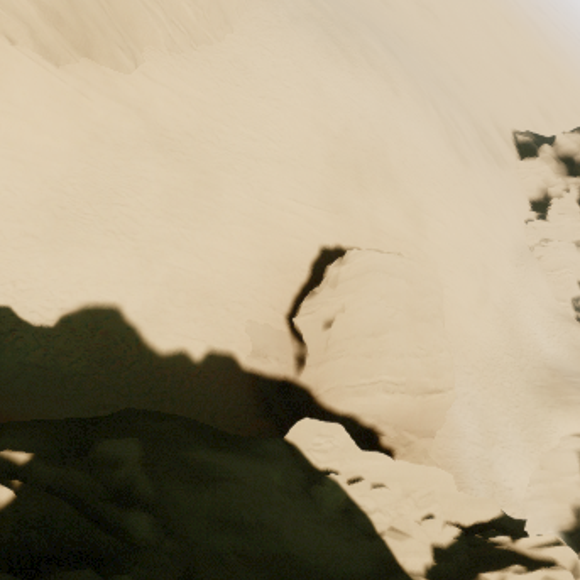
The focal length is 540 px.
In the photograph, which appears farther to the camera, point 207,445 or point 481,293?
point 481,293

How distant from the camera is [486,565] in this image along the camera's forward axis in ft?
47.3

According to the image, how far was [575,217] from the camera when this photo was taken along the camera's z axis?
63717mm

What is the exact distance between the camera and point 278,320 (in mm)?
26889

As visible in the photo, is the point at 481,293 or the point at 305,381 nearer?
the point at 305,381

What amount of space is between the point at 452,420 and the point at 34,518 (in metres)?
29.2

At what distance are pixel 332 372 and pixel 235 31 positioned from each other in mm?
22221

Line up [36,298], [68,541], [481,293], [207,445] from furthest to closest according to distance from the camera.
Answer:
1. [481,293]
2. [36,298]
3. [207,445]
4. [68,541]

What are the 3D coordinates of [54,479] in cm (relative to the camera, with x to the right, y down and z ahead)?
(-380, 305, 845)

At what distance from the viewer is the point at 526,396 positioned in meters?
38.3

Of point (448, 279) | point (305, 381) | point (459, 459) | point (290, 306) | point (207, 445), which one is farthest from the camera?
point (448, 279)

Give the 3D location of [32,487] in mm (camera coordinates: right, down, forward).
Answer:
(-3808, 2927, 7737)

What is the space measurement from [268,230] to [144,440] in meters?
17.9

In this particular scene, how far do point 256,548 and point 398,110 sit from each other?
127 feet

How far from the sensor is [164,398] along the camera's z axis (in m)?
21.7

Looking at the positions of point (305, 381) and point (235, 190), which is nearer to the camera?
point (305, 381)

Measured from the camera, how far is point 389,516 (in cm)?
1486

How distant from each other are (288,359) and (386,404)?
4.99 meters

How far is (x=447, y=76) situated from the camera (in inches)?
3224

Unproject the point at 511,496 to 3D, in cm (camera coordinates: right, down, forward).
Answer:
(1271, 1196, 3157)

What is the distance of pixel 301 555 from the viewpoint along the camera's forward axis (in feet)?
40.6

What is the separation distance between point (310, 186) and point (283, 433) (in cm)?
1441

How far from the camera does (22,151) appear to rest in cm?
2195
